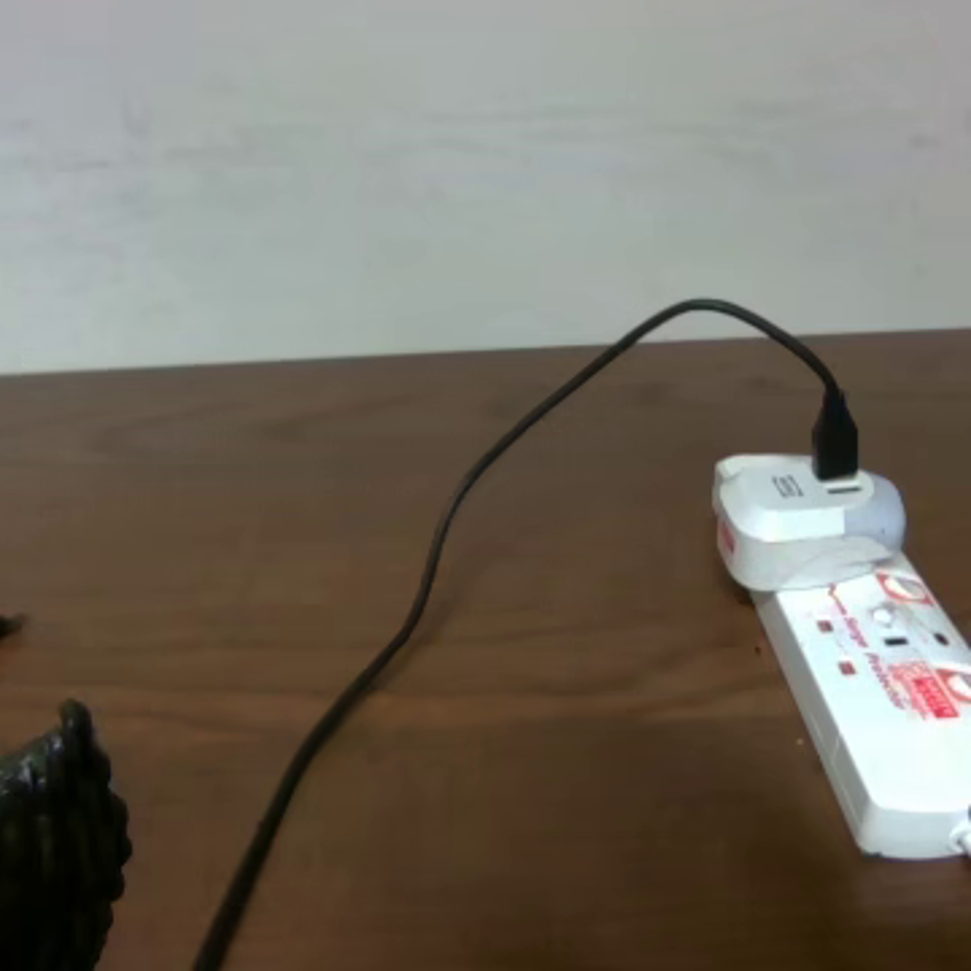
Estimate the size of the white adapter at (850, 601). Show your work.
Actual span ≈ 15.7 cm
Endpoints: (783, 457), (965, 848)
Apparent span = √((965 - 783)² + (848 - 457)²) = 431 px
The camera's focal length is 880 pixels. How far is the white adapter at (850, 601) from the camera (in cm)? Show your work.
Depth = focal length × actual span / apparent span = 880 × 15.7 / 431 = 32.1 cm
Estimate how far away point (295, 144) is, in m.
0.544
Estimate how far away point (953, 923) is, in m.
0.248
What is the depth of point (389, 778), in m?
0.303
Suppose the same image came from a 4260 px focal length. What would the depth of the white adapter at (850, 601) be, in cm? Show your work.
Depth = focal length × actual span / apparent span = 4260 × 15.7 / 431 = 155.2 cm
